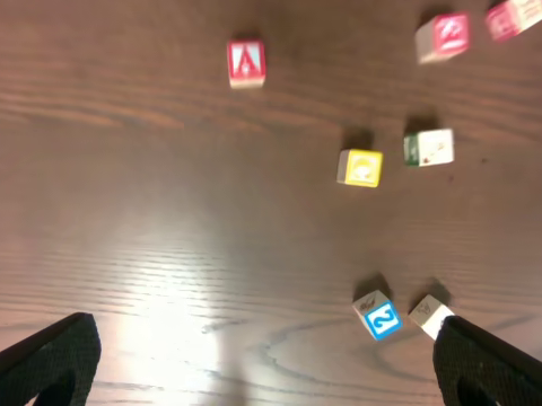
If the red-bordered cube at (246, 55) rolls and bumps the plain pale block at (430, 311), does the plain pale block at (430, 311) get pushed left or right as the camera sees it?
Right
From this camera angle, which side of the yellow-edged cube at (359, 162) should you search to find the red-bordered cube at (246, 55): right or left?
Left
